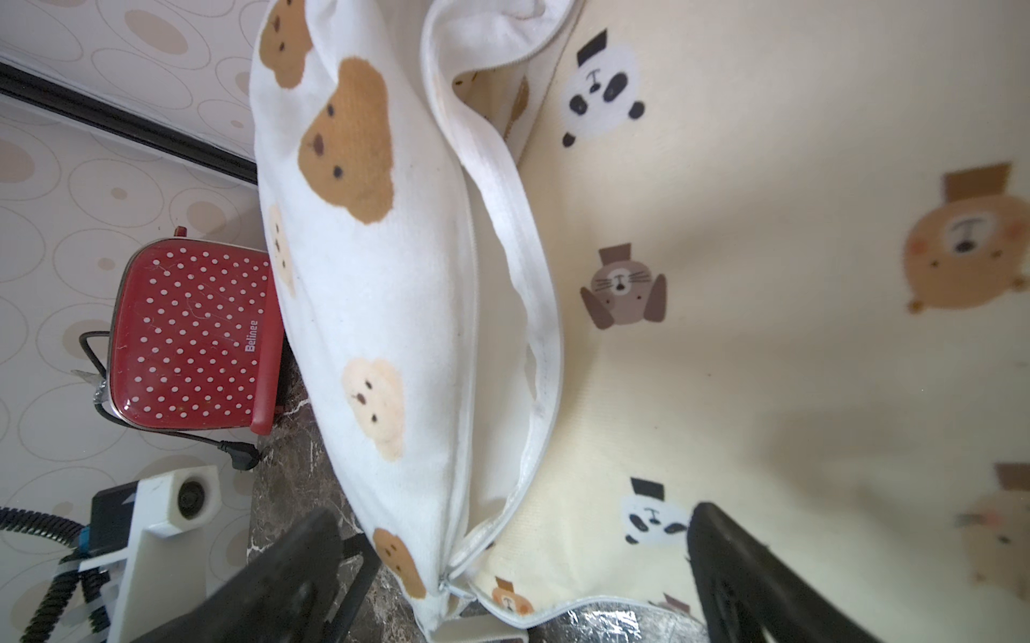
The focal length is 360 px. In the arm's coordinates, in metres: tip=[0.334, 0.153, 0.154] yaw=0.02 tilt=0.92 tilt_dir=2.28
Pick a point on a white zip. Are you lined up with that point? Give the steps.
White zip: pixel (504, 234)
Going straight down, the gripper lands at: (614, 485)
Gap right in the image ≈ -0.003 m
Gap up in the image ≈ 0.078 m
Image right, in the arm's axes = (cos(yaw), sin(yaw)) = (cos(0.02), sin(0.02)) = (1.000, 0.020)
Image up, in the arm's axes = (-sin(yaw), cos(yaw)) = (-0.020, 1.000)
Move = gap right × image right + gap up × image up = -0.003 × (1.000, 0.020) + 0.078 × (-0.020, 1.000) = (-0.005, 0.078) m
Target = tip + move = (0.334, 0.153) + (-0.005, 0.078) = (0.329, 0.231) m
Distance to move = √((-0.005)² + 0.078²) = 0.078 m
Lined up (within 0.02 m)? 0.078 ≥ 0.02, so no
